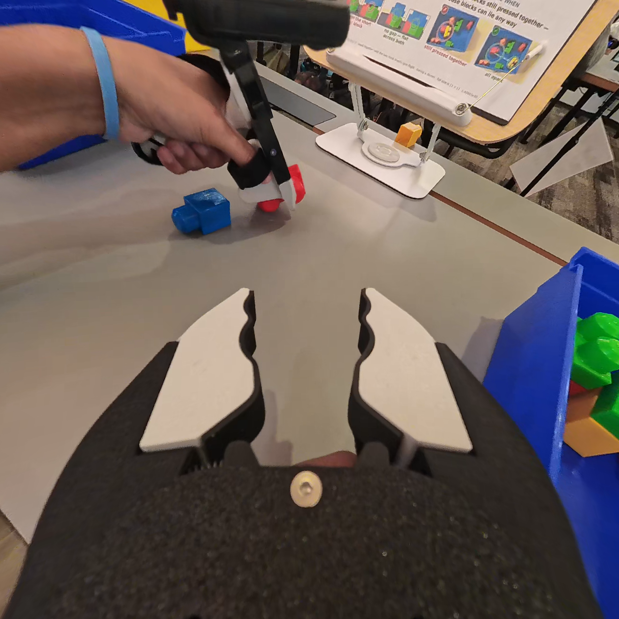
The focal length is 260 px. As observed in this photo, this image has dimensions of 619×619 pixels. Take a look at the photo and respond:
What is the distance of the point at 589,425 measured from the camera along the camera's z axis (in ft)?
0.703

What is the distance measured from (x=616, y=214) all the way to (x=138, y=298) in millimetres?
3788

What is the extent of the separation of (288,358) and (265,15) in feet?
0.839

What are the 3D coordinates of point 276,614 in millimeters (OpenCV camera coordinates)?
(-5, 43, 36)

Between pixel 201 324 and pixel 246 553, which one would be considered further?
pixel 201 324

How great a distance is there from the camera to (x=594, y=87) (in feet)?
4.675

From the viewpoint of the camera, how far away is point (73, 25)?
40.9cm

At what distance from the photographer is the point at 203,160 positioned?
24.8cm

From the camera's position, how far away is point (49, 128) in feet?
0.599

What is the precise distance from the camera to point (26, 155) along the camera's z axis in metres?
0.186

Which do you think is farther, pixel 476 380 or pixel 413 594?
pixel 476 380

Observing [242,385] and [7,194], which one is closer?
[242,385]

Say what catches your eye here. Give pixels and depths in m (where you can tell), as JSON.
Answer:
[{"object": "red block", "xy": [296, 184]}, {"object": "white stand", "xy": [385, 157], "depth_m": 0.473}, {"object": "orange block", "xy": [407, 134], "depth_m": 0.526}, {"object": "blue bin", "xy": [535, 351], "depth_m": 0.199}, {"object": "blue block", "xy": [204, 211], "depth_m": 0.276}]

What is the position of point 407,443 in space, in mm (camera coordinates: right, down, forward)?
(23, 32, 62)

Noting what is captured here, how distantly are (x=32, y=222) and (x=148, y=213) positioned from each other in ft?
0.341

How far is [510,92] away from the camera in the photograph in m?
0.304

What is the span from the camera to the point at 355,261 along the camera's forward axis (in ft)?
1.061
